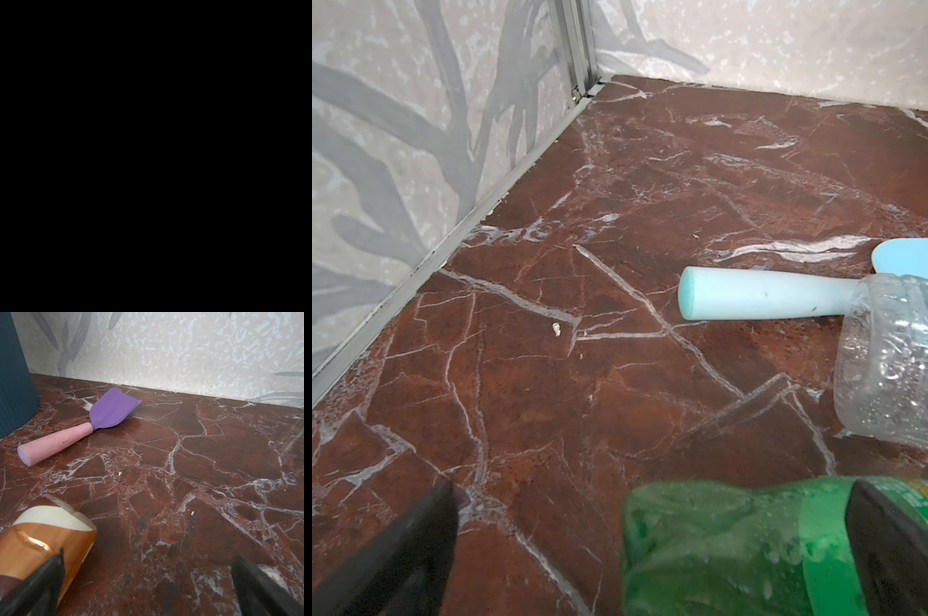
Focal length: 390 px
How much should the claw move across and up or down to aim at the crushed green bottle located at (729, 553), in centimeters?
Right: 2.1 cm, then down: 1.5 cm
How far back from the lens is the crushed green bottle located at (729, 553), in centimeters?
Roughly 10.0 cm
